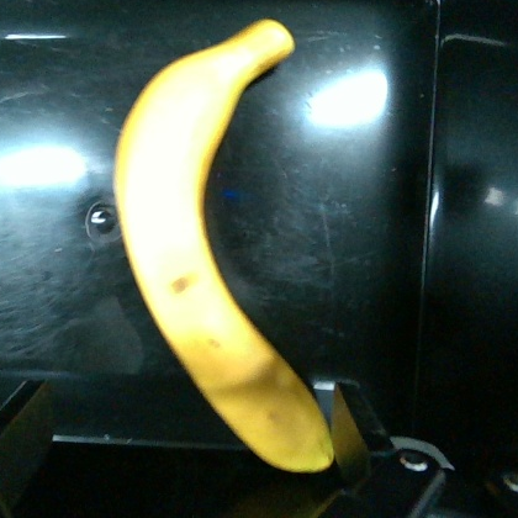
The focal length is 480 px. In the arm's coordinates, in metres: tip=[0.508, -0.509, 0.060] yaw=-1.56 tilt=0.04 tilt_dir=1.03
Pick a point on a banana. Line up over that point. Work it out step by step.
Banana: pixel (201, 260)
Where the gripper would land: (197, 383)
Error right in the picture ≈ 0.003 m
Error up in the picture ≈ 0.048 m
Picture right, in the arm's axes = (cos(yaw), sin(yaw)) = (cos(-1.56), sin(-1.56)) = (0.011, -1.000)
Picture up, in the arm's axes = (-sin(yaw), cos(yaw)) = (1.000, 0.011)
Move = error right × picture right + error up × picture up = 0.003 × (0.011, -1.000) + 0.048 × (1.000, 0.011) = (0.048, -0.002) m
Target = tip + move = (0.508, -0.509) + (0.048, -0.002) = (0.556, -0.511) m
Distance to move = √(0.048² + (-0.002)²) = 0.048 m
Already lined up (within 0.02 m)? 0.048 ≥ 0.02, so no
